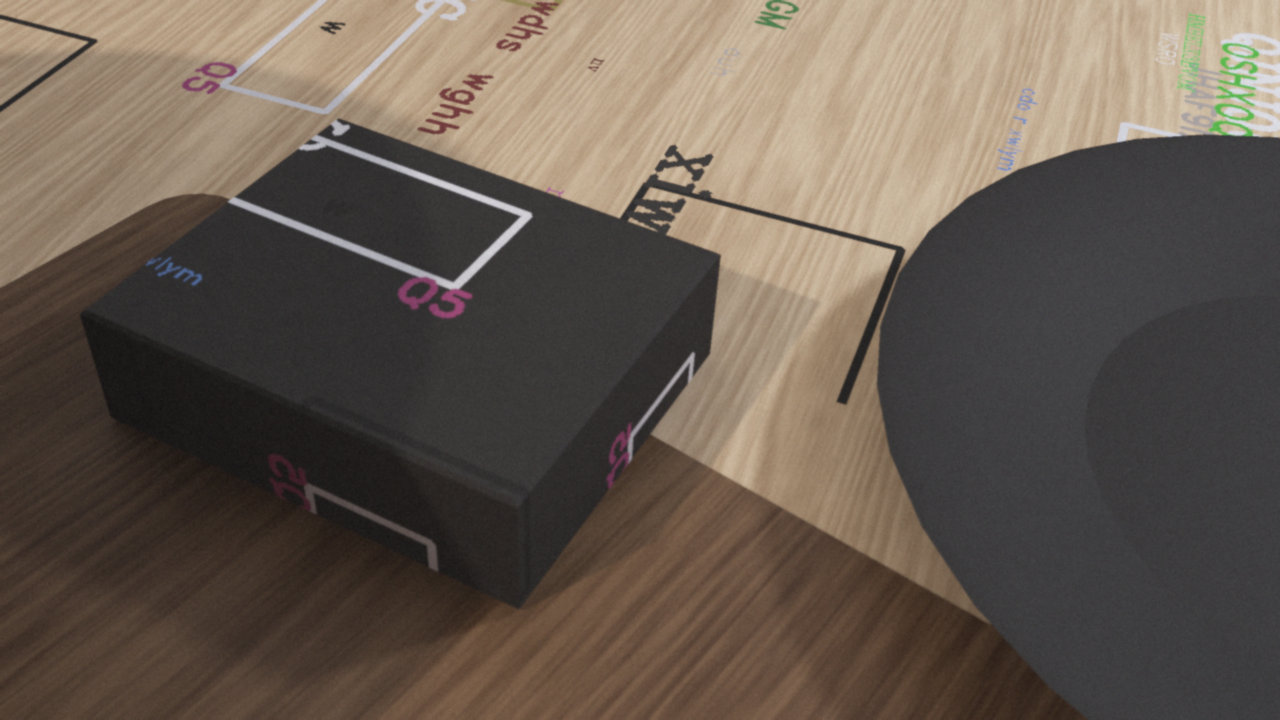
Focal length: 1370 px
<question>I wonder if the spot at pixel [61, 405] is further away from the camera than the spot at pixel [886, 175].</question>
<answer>no</answer>
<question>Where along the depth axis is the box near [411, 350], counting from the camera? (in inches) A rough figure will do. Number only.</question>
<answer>9</answer>
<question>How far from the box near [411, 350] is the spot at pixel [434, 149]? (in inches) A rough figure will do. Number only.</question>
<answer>4</answer>
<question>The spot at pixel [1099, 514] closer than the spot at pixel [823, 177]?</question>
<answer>yes</answer>
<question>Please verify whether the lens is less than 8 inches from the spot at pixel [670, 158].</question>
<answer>no</answer>
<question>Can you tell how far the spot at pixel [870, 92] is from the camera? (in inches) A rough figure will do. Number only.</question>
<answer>14</answer>
